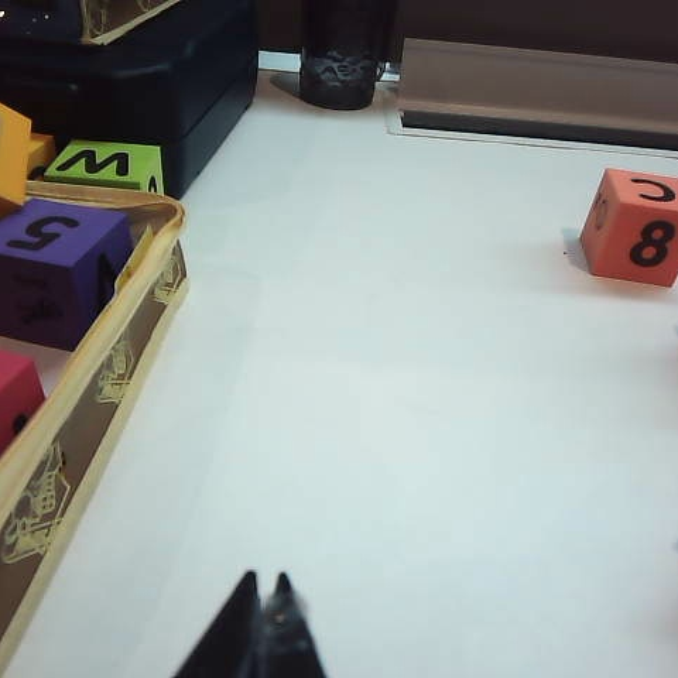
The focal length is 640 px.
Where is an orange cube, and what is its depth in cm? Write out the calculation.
Position in the image: (646, 218)
Endpoints: (634, 280), (651, 175)
Size in the image = sqrt((651 - 634)^2 + (280 - 175)^2) = 106 px
Physical size ≈ 6.6 cm
Distance = focal length * physical size / size in the image = 640 * 6.6 / 106 = 39.8 cm
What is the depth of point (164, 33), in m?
0.43
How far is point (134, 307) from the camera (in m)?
0.27
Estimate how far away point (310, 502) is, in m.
0.25
